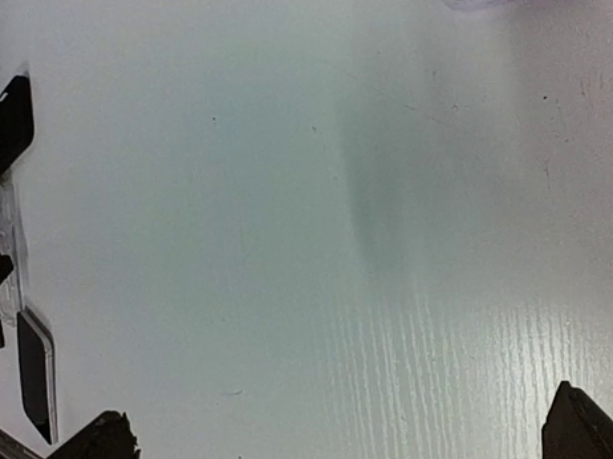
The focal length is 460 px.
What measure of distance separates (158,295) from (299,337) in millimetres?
110

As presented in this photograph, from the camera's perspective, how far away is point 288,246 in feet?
0.764

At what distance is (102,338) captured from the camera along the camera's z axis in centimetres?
33.5

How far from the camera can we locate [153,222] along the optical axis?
287 mm

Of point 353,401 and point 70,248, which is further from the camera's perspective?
point 70,248

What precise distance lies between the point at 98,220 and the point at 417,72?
0.825 ft

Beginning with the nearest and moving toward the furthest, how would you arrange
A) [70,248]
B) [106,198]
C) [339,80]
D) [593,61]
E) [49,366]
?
[593,61], [339,80], [106,198], [70,248], [49,366]

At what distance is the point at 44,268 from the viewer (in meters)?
0.379

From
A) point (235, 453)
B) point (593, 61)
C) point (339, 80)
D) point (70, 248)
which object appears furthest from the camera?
point (70, 248)

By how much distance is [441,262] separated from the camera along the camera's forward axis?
19.3cm

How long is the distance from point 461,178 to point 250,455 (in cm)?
20.9

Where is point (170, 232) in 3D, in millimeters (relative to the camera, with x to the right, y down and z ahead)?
(-85, 2, 279)

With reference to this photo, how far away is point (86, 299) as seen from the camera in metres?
0.340

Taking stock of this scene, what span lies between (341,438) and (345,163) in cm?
14.4

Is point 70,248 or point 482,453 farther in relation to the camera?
point 70,248

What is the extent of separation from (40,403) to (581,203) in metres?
0.510

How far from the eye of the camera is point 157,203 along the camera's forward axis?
0.283 m

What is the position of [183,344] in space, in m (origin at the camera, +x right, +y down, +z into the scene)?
(-0.079, 0.074, 0.282)

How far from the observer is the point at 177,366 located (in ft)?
0.947

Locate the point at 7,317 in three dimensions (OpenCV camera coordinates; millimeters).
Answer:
(-348, 106, 448)

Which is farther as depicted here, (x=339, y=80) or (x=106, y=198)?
(x=106, y=198)

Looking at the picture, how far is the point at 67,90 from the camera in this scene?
33.8cm

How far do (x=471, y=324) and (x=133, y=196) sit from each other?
0.228 meters
